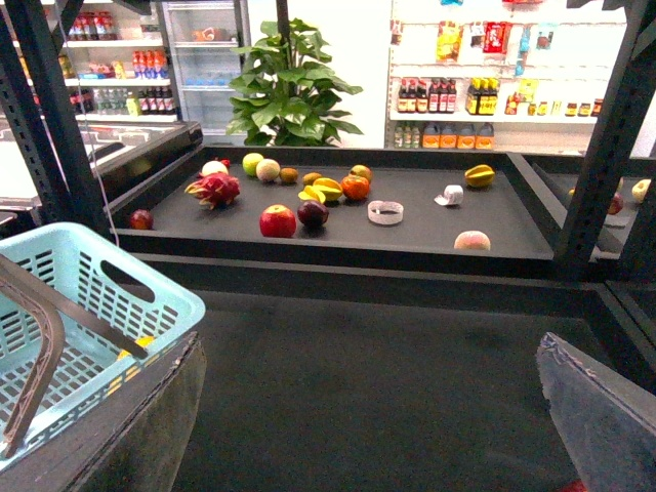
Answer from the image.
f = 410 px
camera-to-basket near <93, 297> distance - 63.3 centimetres
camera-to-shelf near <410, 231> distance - 108.7 centimetres
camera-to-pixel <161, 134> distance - 147.1 centimetres
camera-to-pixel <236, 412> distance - 60.0 centimetres
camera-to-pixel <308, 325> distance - 76.6 centimetres
